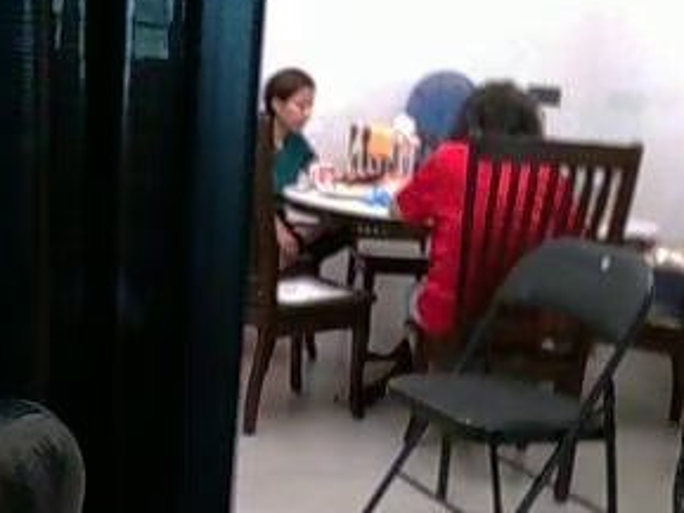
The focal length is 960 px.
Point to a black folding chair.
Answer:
(512, 403)

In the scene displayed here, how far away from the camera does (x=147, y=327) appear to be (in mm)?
160

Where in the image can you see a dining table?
(346, 202)

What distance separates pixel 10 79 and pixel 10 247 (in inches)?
0.95

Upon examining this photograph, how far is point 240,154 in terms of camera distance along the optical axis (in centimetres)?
16.2

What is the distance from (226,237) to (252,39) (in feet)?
0.11

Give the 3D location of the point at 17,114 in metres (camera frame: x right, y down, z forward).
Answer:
(-0.047, -0.020, 0.139)

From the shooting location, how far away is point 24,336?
0.472 ft

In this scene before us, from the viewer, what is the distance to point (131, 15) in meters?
0.15

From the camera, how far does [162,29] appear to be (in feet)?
0.50

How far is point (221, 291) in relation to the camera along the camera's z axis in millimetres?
164

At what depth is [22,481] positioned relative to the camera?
86 mm

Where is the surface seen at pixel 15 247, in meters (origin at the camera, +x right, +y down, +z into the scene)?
(-0.049, -0.001, 0.141)

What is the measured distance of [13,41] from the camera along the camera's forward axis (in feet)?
0.45
